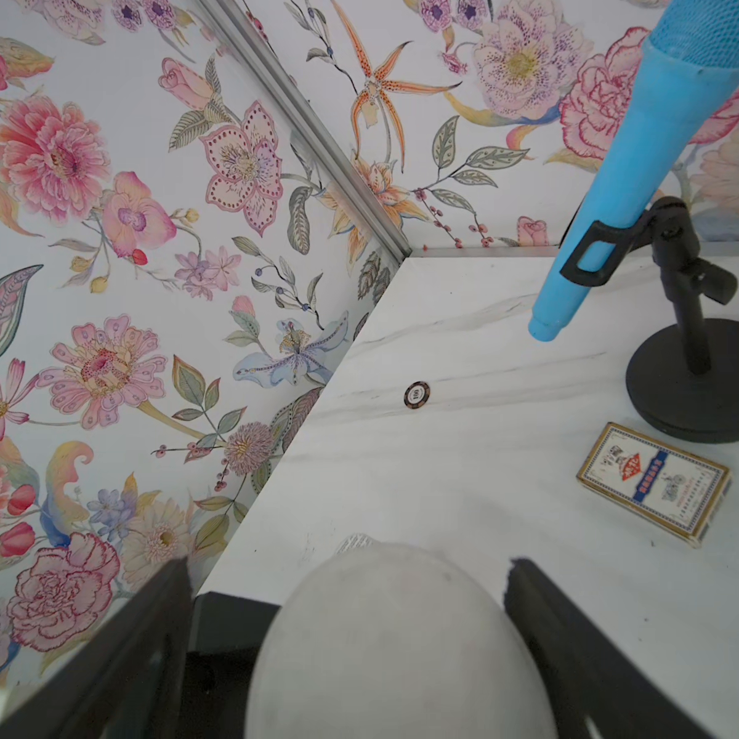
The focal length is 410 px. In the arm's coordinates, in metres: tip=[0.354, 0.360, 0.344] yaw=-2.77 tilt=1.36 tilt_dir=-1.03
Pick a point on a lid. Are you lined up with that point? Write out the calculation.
Lid: at (398, 640)
Spot straight below the gripper: (351, 589)
Offset right in the picture ≈ 0.016 m
Offset up in the picture ≈ -0.013 m
Picture right, in the arm's axes = (cos(yaw), sin(yaw)) = (cos(-2.77), sin(-2.77)) = (-0.932, -0.363)
Picture up, in the arm's axes = (-sin(yaw), cos(yaw)) = (0.363, -0.932)
Move = offset right * picture right + offset up * picture up = 0.016 * (-0.932, -0.363) + (-0.013) * (0.363, -0.932) = (-0.020, 0.006) m
Target = tip + move = (0.354, 0.360) + (-0.020, 0.006) = (0.334, 0.366) m
Distance to move = sqrt((-0.020)^2 + 0.006^2) = 0.021 m
Lined up (within 0.02 m)? 0.021 >= 0.02, so no
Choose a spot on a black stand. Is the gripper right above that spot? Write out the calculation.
Black stand: at (712, 383)
Spot straight below the gripper: (351, 589)
Offset right in the picture ≈ 0.149 m
Offset up in the picture ≈ 0.208 m
Picture right, in the arm's axes = (cos(yaw), sin(yaw)) = (cos(-2.77), sin(-2.77)) = (-0.932, -0.363)
Picture up, in the arm's axes = (-sin(yaw), cos(yaw)) = (0.363, -0.932)
Move = offset right * picture right + offset up * picture up = 0.149 * (-0.932, -0.363) + 0.208 * (0.363, -0.932) = (-0.063, -0.248) m
Target = tip + move = (0.354, 0.360) + (-0.063, -0.248) = (0.291, 0.112) m
Distance to move = sqrt((-0.063)^2 + (-0.248)^2) = 0.256 m
Lined up (within 0.02 m)? 0.256 >= 0.02, so no
